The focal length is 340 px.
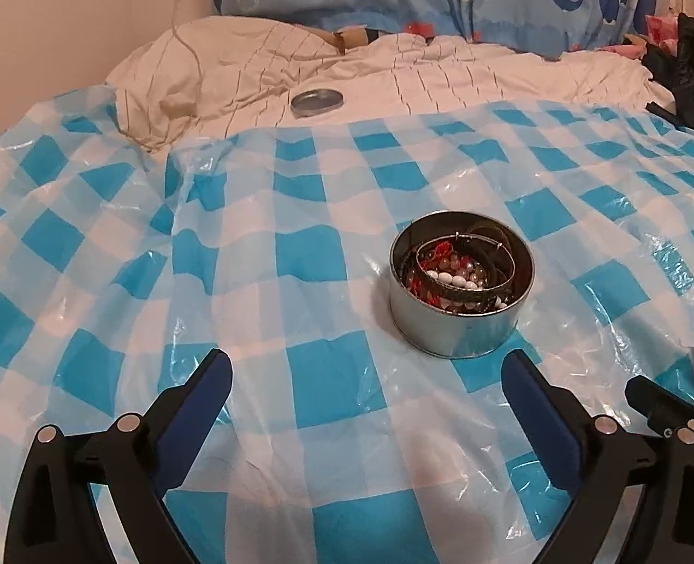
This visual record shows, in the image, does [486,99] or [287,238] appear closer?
[287,238]

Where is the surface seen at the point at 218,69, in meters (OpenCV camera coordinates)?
(-0.313, -0.493, 0.637)

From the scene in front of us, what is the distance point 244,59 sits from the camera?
0.680 meters

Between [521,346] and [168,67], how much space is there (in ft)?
2.556

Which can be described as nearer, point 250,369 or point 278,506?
point 278,506

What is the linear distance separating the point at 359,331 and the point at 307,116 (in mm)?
460

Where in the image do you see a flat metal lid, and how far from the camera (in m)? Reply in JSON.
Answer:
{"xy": [316, 100], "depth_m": 0.574}

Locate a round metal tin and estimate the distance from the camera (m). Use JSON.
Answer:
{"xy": [455, 327], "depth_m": 0.186}

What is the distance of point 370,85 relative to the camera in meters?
0.608

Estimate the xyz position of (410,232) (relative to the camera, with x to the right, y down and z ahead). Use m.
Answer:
(0.046, -0.035, 0.237)

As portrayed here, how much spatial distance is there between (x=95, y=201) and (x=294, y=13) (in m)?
0.842

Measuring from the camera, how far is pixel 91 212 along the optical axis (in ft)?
0.907

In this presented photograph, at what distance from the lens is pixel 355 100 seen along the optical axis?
56.8 cm

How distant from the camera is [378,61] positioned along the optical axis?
666 mm

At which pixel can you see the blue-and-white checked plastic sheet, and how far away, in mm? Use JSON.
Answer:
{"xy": [313, 242], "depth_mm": 274}

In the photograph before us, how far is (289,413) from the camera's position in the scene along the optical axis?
7.69 inches

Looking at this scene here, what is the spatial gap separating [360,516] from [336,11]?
1099 millimetres

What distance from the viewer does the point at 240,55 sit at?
2.236 ft

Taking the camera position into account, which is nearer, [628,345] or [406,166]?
[628,345]

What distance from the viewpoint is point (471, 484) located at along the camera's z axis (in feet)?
0.498
